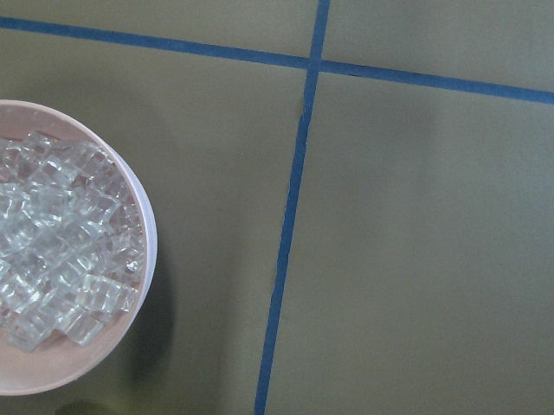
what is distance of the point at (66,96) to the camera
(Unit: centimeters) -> about 36.2 centimeters
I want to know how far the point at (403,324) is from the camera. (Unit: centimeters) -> about 35.5 centimeters
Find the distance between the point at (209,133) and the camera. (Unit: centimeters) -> about 35.8 centimeters
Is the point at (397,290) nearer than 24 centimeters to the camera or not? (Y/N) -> N
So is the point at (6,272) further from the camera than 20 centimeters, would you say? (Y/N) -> Y
